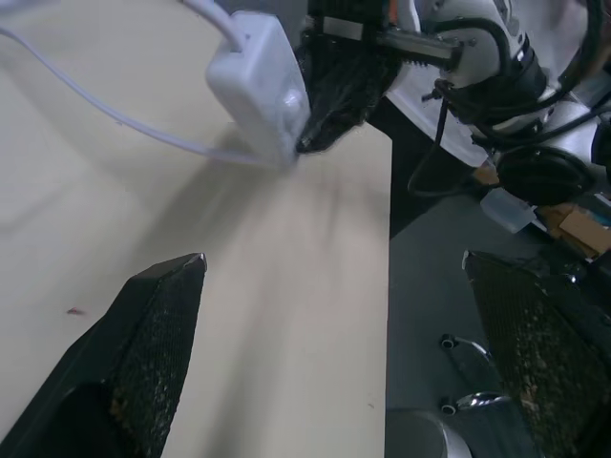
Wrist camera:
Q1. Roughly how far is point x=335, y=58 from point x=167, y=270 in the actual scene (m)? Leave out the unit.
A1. 0.142

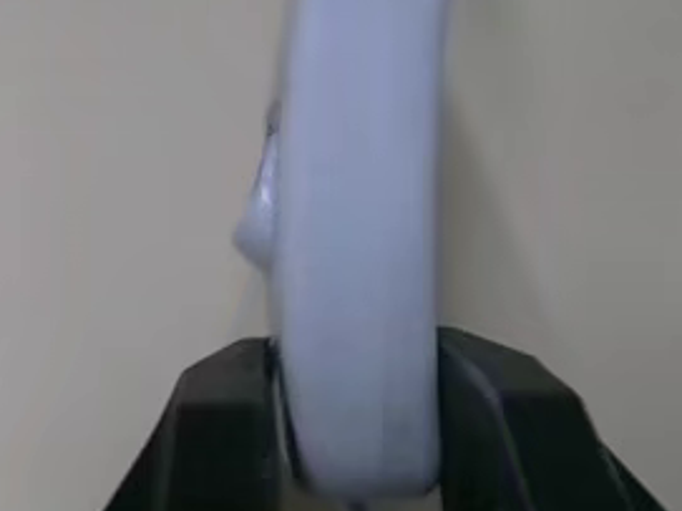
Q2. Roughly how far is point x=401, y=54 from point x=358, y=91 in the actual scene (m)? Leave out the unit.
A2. 0.005

